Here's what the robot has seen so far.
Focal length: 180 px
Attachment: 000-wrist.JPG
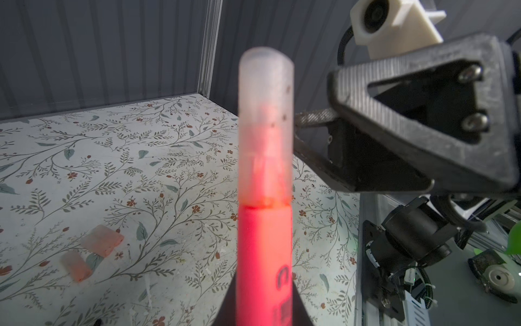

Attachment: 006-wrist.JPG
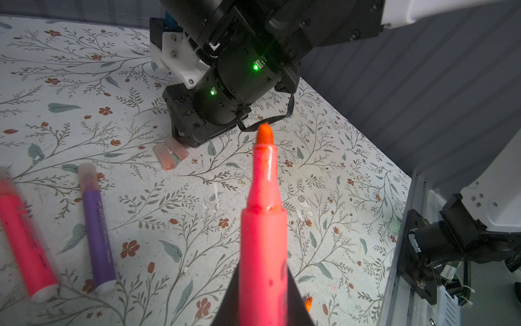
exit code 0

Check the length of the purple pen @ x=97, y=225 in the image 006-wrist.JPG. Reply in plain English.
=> Somewhere around 135 mm.
